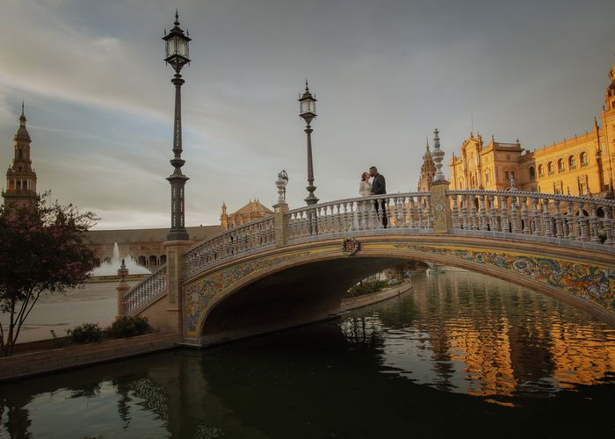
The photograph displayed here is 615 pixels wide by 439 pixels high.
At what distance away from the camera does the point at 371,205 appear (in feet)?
35.2

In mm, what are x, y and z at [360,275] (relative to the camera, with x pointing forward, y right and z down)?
(17672, 2066, 2168)

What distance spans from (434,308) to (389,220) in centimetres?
1285

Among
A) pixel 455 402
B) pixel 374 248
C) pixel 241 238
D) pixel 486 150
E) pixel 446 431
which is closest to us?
pixel 446 431

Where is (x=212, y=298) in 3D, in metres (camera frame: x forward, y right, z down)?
(13.30, -2.79, 2.30)

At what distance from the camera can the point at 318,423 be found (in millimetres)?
7570

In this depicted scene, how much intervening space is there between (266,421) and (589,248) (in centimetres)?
604

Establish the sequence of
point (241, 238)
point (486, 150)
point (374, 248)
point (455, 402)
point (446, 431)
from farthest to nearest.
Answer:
1. point (486, 150)
2. point (241, 238)
3. point (374, 248)
4. point (455, 402)
5. point (446, 431)

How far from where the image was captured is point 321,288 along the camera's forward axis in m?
17.4

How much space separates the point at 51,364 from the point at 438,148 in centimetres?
1041

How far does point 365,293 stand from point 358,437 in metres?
19.2

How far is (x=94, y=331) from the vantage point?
12609mm

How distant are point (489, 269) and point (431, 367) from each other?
3552 mm

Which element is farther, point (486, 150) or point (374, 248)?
point (486, 150)

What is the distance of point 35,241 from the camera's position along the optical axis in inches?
436

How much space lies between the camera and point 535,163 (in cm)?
6831

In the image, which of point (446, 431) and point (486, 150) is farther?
point (486, 150)

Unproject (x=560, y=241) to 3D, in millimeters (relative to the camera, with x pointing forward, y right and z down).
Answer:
(7641, 4244, 376)

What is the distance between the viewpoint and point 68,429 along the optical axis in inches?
299

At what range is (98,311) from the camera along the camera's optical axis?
72.4ft

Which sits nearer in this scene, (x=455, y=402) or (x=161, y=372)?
(x=455, y=402)

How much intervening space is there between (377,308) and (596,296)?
16754 millimetres

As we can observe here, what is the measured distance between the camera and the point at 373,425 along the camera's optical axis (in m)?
7.40
